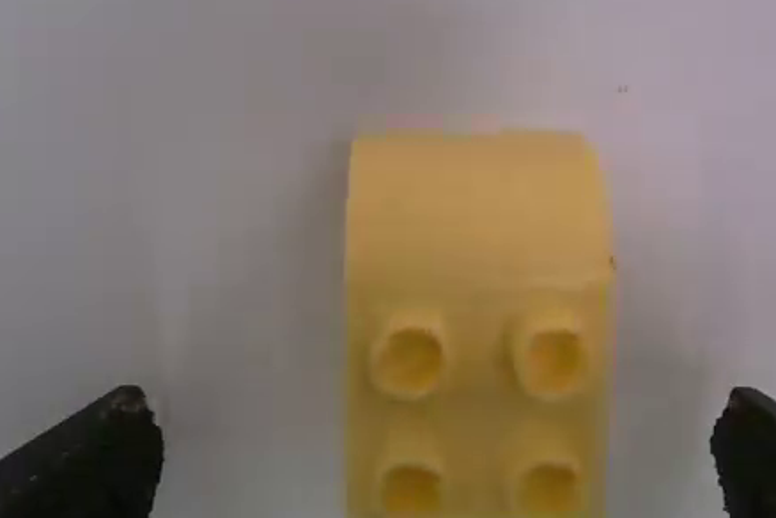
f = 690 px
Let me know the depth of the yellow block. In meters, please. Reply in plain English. From where the picture was taken, the yellow block is about 0.072 m away.
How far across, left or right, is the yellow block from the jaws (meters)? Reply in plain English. The lateral move that lines the hand up with the yellow block is 0.004 m to the right.
